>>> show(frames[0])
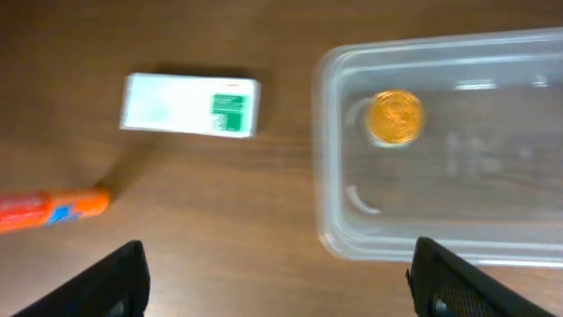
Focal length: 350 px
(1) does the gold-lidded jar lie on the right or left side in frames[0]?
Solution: Right
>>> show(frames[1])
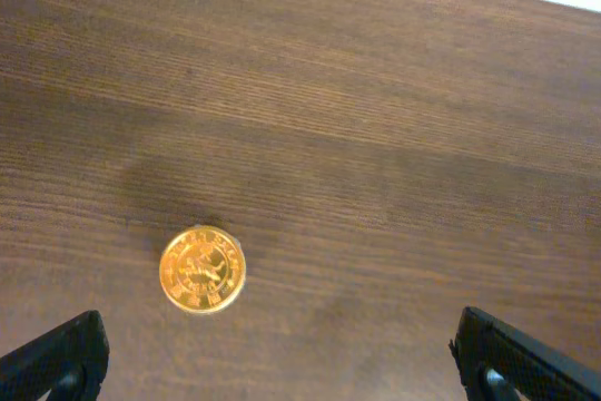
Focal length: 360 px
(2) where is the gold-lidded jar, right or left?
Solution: Left
